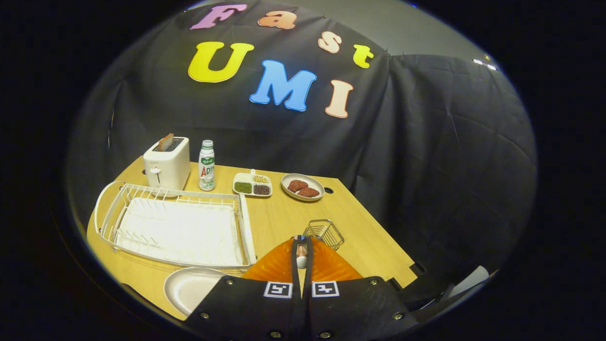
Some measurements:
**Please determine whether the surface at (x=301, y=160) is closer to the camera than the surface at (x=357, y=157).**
Yep.

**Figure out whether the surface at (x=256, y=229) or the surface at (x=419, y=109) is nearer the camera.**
surface at (x=256, y=229)

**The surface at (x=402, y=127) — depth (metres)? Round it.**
0.93

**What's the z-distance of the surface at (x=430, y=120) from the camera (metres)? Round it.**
0.72

